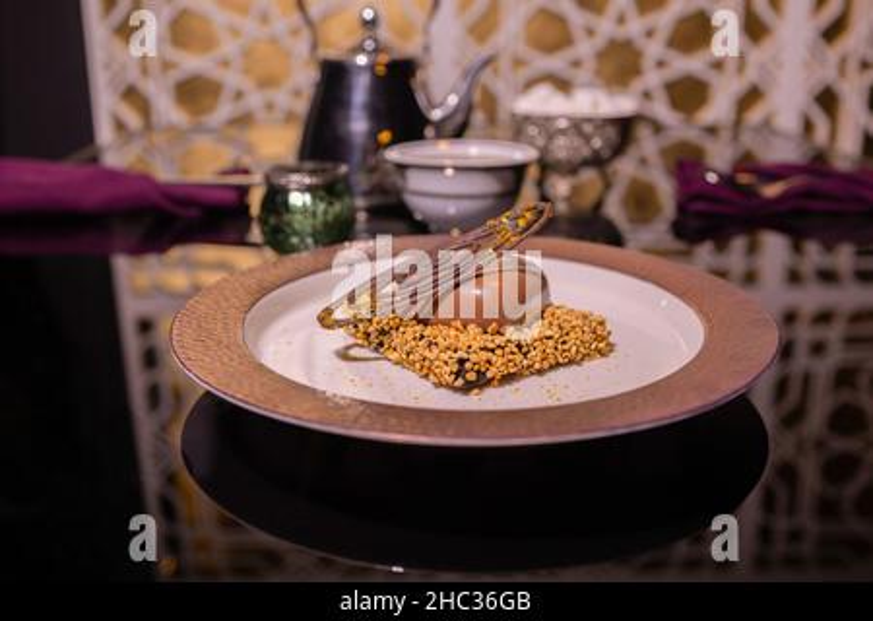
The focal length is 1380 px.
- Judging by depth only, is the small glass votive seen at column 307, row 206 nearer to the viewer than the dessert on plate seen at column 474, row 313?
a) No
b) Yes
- a)
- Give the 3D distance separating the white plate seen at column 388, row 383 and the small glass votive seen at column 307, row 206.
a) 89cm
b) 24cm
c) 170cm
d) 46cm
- b)
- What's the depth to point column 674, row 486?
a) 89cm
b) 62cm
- b)
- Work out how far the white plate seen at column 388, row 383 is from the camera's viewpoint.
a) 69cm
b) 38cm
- a)
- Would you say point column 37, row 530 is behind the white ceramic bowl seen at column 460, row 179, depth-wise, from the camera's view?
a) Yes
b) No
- b)
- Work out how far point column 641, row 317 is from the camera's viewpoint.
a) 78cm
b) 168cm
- a)
